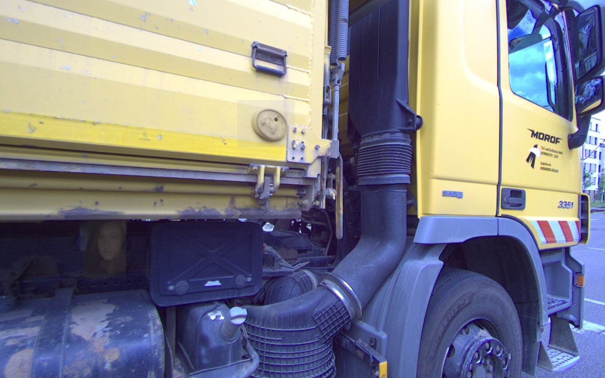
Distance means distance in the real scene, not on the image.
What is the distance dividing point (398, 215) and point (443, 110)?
0.59 meters

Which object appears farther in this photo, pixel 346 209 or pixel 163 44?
pixel 346 209

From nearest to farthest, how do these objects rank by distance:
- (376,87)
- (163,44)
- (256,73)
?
1. (163,44)
2. (256,73)
3. (376,87)

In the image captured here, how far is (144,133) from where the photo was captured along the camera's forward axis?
126 centimetres

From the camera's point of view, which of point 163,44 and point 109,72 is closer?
point 163,44

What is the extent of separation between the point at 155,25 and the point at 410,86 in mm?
1111

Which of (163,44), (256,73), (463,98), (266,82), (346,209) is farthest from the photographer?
(346,209)

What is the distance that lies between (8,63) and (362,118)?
55.9 inches

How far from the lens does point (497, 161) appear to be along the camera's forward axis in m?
1.92

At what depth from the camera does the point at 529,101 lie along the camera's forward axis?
2115mm

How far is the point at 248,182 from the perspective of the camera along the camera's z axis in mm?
1101

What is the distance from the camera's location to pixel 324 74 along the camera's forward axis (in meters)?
1.20

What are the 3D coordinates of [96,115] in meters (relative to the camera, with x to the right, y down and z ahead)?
(-0.71, -0.24, 1.16)

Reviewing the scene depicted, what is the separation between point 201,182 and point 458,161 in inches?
46.5

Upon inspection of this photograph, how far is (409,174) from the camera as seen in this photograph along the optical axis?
1738mm

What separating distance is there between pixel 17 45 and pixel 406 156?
5.00 ft

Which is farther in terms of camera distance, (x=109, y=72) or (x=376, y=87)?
(x=376, y=87)

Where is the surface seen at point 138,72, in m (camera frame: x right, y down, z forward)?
(-0.60, -0.41, 1.24)

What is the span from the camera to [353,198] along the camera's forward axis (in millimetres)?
1929

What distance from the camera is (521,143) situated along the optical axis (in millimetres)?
2033

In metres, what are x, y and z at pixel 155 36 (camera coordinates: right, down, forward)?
(-0.45, -0.44, 1.02)

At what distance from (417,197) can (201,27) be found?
47.1 inches

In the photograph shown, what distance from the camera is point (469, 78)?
1.77 meters
